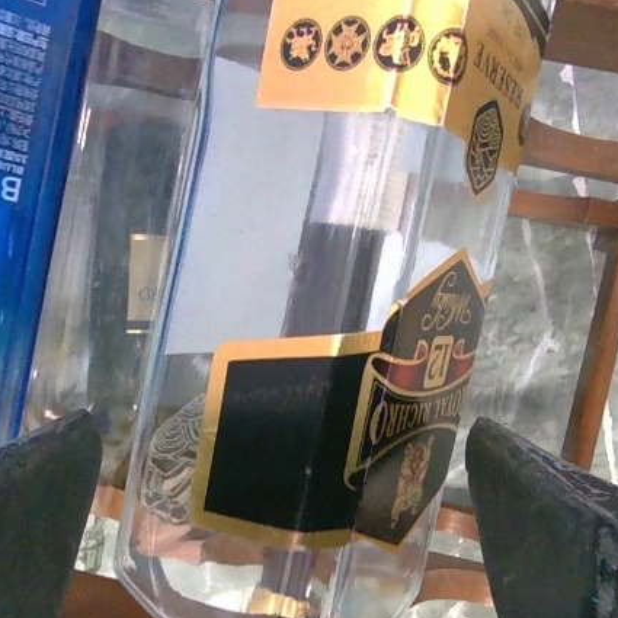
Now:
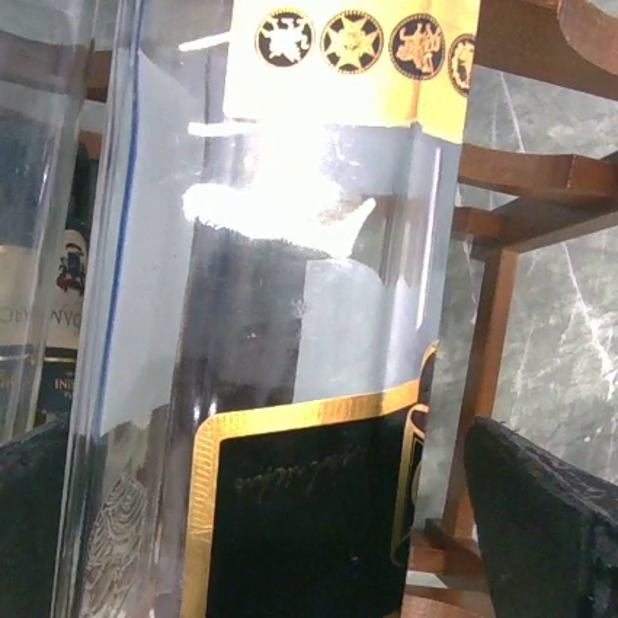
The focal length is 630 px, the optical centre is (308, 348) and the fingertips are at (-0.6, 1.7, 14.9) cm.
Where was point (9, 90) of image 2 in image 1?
[151, 99]
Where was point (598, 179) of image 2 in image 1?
out of view
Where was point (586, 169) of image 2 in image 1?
out of view
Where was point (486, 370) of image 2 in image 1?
[602, 363]
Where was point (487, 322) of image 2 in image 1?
[605, 314]
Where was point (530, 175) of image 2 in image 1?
out of view
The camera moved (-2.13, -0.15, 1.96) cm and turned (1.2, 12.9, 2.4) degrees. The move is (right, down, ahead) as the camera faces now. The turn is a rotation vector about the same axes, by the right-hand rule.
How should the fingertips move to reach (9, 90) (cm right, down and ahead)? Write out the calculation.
Same point in image 1: (151, 99)
Lens distortion: small, but there's too little parallax to triangulate reliably
Estimated depth ≈ 26.9 cm
Right of the camera ≈ -12.9 cm
Down from the camera ≈ -11.1 cm
From the fingertips = (right, down, depth) − fingertips = (-12.9, -11.1, 26.9) − (-0.6, 1.7, 14.9) = (-12.3, -12.8, 12.0) cm
Would closing now pinch that exact spot? no
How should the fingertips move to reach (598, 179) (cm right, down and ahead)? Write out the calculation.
Same point in image 1: out of view, so can't triangulate
Estimated depth ≈ 27.1 cm
Right of the camera = (x − centre x) × depth / focal length = (598 − 308) × 27.1 / 630 = 12.5 cm
Down from the camera = (y − centre y) × depth / focal length = (179 − 348) × 27.1 / 630 = -7.3 cm
From the fingertips = (right, down, depth) − fingertips = (12.5, -7.3, 27.1) − (-0.6, 1.7, 14.9) = (13.1, -9.0, 12.2) cm
Would closing now pinch that exact spot? no
